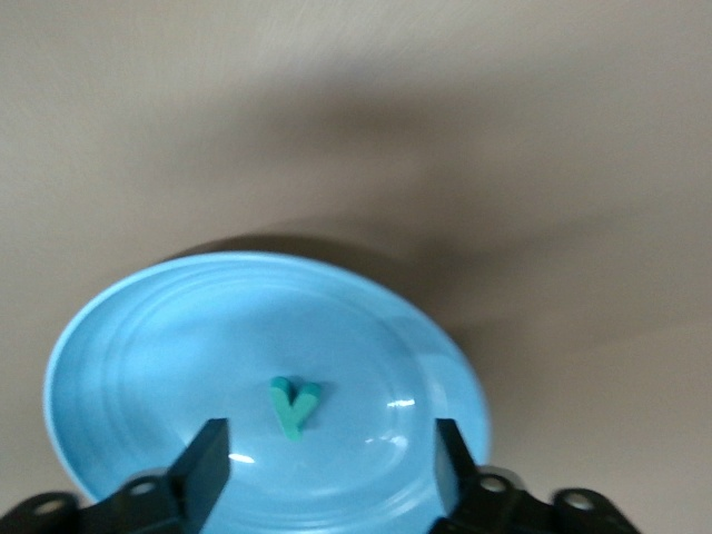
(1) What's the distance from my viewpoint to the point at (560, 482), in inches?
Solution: 9.5 inches
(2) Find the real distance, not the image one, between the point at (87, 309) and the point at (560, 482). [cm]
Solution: 25.5 centimetres
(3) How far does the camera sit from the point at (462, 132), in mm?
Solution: 165 millimetres
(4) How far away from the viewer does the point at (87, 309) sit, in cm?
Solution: 17.0 centimetres
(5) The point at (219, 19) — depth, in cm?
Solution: 15.1 centimetres
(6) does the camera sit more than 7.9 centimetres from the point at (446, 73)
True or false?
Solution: True
